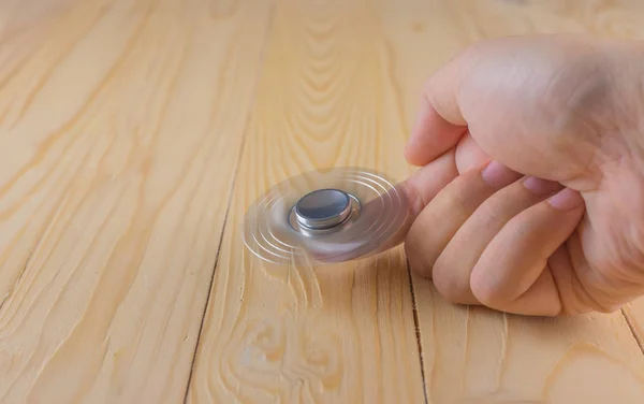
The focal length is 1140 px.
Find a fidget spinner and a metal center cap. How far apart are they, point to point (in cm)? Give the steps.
Fidget spinner: at (326, 217), depth ≈ 45.8 cm
Metal center cap: at (323, 208), depth ≈ 46.4 cm
Difference across the image ≈ 0.4 cm
Depth difference = 46.4 - 45.8 = 0.6 cm
Distance = √(difference across the image² + depth difference²) = √(0.4² + 0.6²) = 0.7 cm
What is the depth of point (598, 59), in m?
0.38
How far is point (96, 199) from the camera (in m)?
0.51
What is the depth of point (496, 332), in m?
0.41
